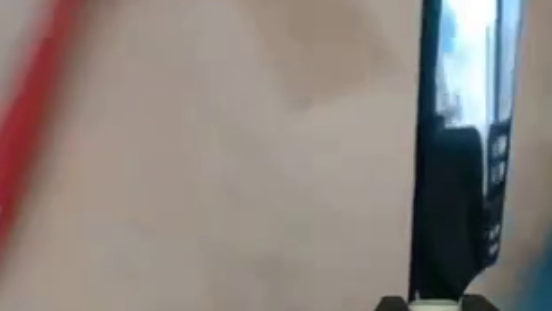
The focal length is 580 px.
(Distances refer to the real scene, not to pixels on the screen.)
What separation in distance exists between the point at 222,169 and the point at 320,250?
0.049 meters

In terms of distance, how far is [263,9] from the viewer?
250 mm

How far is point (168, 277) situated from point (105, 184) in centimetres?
4.4

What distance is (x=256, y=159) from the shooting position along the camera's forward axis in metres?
0.230

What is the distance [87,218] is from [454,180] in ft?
0.555

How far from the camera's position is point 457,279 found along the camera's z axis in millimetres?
93

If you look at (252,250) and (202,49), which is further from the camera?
(202,49)

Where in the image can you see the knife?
[470,92]

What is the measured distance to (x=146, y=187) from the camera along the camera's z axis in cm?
23.1

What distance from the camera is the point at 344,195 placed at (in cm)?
22.2

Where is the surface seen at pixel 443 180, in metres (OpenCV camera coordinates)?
(0.027, 0.004, 0.092)

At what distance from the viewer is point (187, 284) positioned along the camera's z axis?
8.54 inches

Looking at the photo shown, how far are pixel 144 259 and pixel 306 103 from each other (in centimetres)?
8.5

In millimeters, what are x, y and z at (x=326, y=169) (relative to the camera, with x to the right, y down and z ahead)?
(20, 6, 226)

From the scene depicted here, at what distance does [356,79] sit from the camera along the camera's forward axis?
0.775 feet

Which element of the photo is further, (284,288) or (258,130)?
(258,130)

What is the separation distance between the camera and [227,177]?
0.750 ft

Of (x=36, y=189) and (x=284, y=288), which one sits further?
(x=36, y=189)
